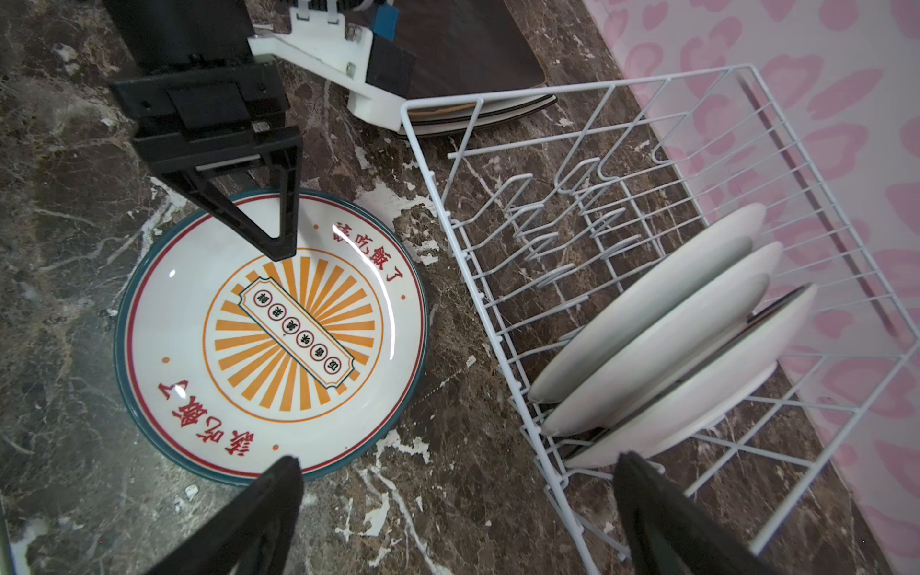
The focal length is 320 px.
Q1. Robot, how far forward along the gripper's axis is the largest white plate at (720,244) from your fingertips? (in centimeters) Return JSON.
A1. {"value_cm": 9.2}

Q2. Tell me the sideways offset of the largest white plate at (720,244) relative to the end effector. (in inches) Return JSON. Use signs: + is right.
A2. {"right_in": 5.4}

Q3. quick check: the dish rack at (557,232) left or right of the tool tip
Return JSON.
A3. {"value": "right"}

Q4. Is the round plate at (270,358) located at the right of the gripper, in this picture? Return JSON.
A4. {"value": false}

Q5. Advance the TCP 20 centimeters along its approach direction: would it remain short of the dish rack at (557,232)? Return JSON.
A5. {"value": true}

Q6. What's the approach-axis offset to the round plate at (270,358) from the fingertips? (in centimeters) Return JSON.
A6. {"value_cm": 13.0}

